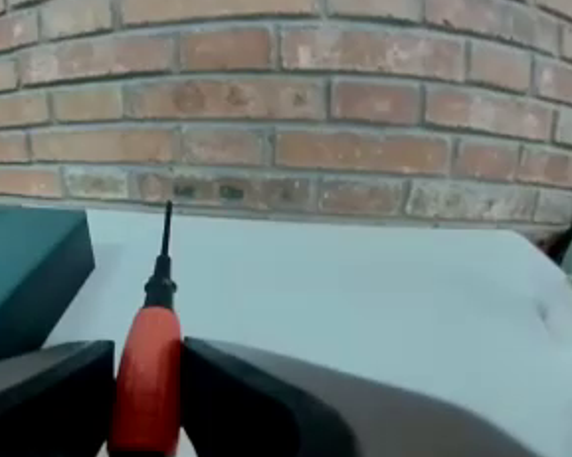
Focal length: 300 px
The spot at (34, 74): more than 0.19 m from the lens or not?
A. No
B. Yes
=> B
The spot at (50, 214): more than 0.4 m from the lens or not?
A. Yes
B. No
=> B
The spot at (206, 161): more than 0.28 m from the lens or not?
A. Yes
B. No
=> A
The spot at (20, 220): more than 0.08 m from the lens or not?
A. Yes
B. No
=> A
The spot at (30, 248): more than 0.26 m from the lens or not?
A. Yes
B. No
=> B
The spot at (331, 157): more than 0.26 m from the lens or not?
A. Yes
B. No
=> A
